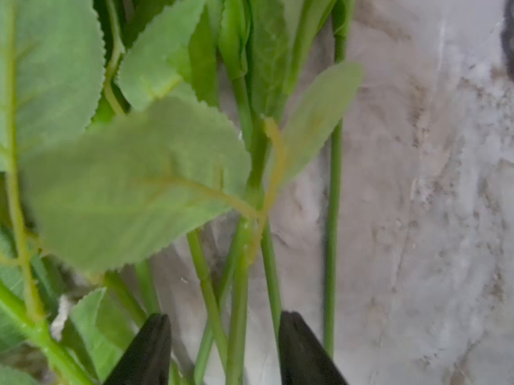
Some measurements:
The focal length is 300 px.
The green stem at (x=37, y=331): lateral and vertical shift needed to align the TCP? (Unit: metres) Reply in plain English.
That's 0.060 m left and 0.001 m down.
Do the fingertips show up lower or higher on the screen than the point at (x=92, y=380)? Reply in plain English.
The fingertips are higher in the photo.
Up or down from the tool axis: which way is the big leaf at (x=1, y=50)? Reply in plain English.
Go up.
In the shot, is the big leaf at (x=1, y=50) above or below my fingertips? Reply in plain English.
In the shot, the big leaf at (x=1, y=50) is above the fingertips.
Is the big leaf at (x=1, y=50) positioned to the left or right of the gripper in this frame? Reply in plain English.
I'm going with left.
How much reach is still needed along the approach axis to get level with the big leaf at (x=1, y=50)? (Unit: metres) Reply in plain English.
It's 0.009 m.
